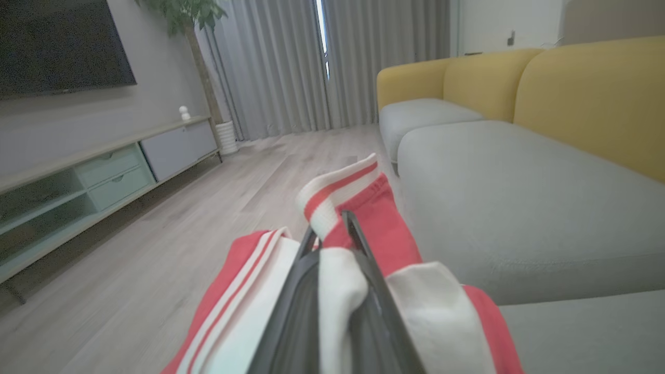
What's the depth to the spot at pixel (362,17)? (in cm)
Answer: It's about 293.2 cm away.
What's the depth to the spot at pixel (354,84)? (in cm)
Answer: Its depth is about 325.4 cm.
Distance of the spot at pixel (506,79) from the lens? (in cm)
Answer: About 133.6 cm from the camera.
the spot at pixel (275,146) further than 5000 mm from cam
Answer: No.
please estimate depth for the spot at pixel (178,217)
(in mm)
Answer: Estimated at 1638 mm.
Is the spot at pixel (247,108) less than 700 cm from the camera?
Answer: Yes.
